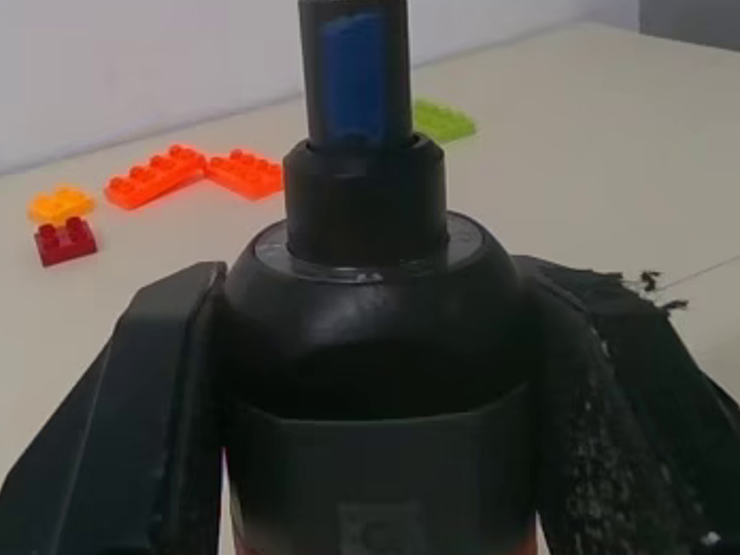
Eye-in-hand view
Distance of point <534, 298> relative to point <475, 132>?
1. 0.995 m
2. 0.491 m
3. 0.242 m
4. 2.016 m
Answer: 2.
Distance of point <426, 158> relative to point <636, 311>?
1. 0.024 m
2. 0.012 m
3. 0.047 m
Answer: 1.
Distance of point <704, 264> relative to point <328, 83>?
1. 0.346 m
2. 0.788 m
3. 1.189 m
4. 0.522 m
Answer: 1.
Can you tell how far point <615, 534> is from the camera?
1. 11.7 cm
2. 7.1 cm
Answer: 2.
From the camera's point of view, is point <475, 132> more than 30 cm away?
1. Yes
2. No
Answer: 1.
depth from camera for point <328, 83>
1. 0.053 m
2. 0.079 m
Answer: 2.
